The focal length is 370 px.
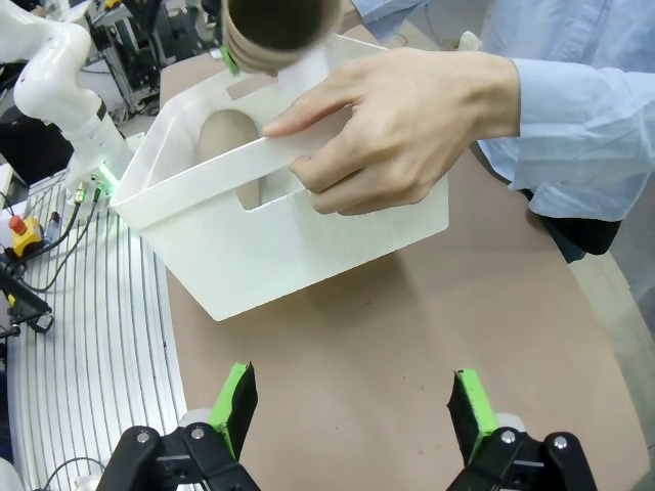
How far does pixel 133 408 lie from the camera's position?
0.559 metres

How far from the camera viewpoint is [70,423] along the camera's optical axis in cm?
53.9

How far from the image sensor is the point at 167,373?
1.922 ft

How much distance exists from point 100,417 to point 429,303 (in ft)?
2.007

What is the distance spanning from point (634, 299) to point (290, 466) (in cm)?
179.9

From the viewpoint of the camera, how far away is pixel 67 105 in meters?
0.555

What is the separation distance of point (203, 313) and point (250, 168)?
0.307 metres

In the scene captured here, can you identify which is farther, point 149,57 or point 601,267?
point 149,57

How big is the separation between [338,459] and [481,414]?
0.360 meters

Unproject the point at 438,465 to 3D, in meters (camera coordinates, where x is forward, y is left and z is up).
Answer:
(0.380, -0.132, -0.252)

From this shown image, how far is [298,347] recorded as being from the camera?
465 millimetres

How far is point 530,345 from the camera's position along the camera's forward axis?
17.43 inches

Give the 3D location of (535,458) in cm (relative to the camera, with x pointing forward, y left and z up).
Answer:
(7.5, -5.4, -5.3)

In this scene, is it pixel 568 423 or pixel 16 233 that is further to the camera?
pixel 16 233

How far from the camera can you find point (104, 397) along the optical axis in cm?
56.8

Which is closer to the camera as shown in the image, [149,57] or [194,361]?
[194,361]

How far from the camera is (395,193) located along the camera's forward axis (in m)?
0.210
